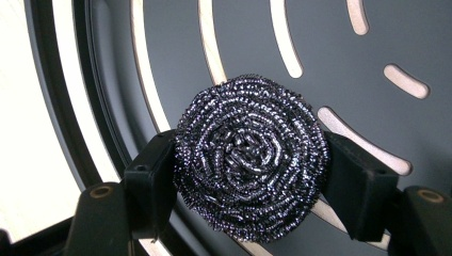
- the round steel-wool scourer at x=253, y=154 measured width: 55 mm.
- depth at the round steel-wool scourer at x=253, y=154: 78 mm.
